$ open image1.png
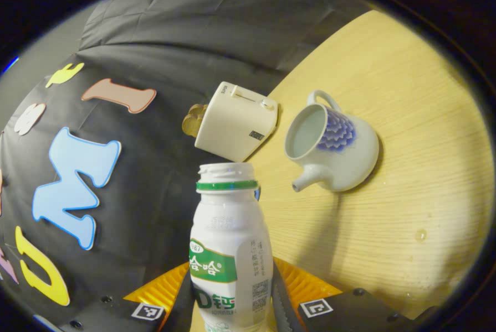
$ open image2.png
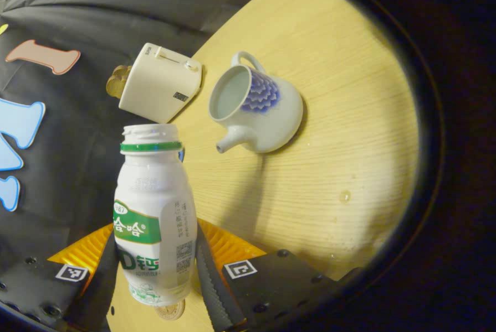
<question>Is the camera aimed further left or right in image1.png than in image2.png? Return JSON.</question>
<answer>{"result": "left"}</answer>
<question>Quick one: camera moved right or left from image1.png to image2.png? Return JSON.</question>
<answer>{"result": "right"}</answer>
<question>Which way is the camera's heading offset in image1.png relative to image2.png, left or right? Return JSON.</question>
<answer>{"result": "left"}</answer>
